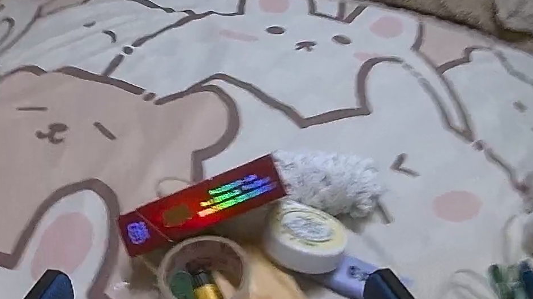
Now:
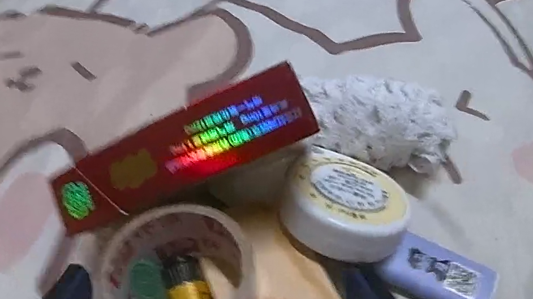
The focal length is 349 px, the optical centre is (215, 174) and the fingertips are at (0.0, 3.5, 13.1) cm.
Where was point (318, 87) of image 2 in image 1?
[289, 160]
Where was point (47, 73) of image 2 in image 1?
[73, 129]
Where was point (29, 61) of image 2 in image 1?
[55, 117]
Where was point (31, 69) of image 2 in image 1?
[58, 125]
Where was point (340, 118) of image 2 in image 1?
[302, 182]
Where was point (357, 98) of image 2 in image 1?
[314, 168]
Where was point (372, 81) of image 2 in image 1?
[325, 156]
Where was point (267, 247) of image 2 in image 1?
[254, 263]
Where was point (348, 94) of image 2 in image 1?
[309, 165]
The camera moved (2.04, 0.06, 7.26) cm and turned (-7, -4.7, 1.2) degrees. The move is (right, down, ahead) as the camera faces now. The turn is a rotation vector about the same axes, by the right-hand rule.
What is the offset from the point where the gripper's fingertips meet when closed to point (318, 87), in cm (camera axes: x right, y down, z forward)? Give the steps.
In image 1: (289, 160)
Lens distortion: too large to triangulate
Estimated depth ≈ 14.7 cm
Right of the camera ≈ 4.6 cm
Down from the camera ≈ -3.8 cm
From the fingertips = (right, down, depth) - fingertips = (4.6, -3.8, 14.7) - (0.0, 3.5, 13.1) = (4.6, -7.3, 1.6) cm
Between the fingers? no
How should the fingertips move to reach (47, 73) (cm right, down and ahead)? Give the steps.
In image 1: (73, 129)
Lens distortion: too large to triangulate
Estimated depth ≈ 24.0 cm
Right of the camera ≈ -13.0 cm
Down from the camera ≈ -7.8 cm
From the fingertips = (right, down, depth) - fingertips = (-13.0, -7.8, 24.0) - (0.0, 3.5, 13.1) = (-13.0, -11.3, 10.9) cm
Between the fingers? no
